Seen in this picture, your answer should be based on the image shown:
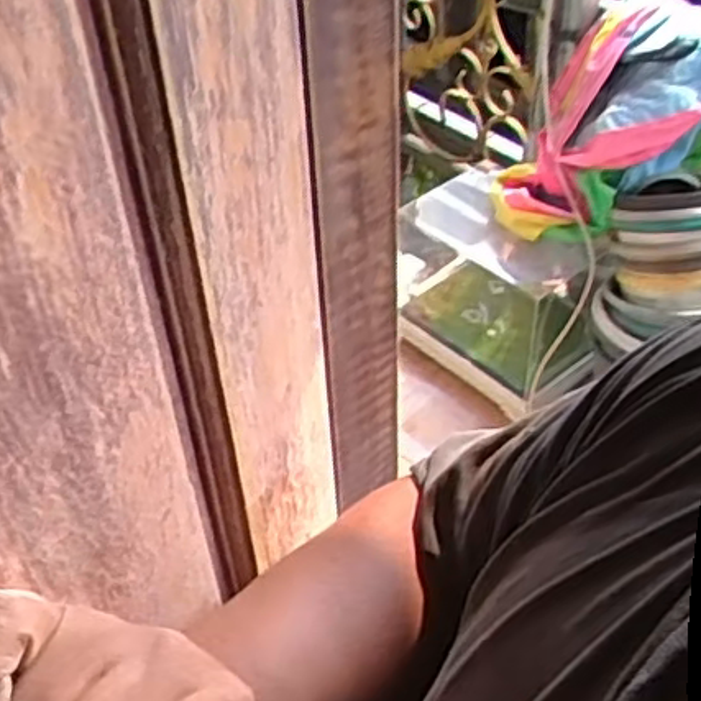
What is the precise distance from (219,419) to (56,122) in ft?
0.545

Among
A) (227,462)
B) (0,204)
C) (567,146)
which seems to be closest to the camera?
(0,204)

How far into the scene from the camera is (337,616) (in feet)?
1.374

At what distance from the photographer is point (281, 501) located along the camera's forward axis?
492mm

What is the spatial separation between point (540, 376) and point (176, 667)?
1631 mm

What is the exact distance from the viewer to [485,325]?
200.8 cm

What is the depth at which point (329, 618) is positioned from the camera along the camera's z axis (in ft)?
1.370

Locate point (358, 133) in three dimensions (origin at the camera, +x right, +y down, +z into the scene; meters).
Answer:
(0.004, -0.108, 0.477)

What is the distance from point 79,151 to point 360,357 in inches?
13.01

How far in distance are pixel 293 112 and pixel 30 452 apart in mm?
176

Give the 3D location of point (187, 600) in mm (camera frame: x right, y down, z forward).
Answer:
(-71, 108, 416)

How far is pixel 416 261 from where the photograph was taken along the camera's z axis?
8.389ft

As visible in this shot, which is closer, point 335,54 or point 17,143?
point 17,143

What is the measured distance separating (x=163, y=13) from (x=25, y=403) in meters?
0.121

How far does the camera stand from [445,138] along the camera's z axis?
2.644 meters

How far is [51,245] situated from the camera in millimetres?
268

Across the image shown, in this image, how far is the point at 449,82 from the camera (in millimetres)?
2454

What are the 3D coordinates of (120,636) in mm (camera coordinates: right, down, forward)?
(-67, 84, 281)

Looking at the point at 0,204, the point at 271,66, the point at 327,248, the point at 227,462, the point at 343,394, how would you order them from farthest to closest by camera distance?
the point at 343,394 > the point at 327,248 > the point at 227,462 > the point at 271,66 > the point at 0,204

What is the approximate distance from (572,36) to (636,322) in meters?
0.580

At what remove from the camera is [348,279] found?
533 millimetres

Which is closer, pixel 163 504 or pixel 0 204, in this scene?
pixel 0 204

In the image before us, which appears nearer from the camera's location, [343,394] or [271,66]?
[271,66]
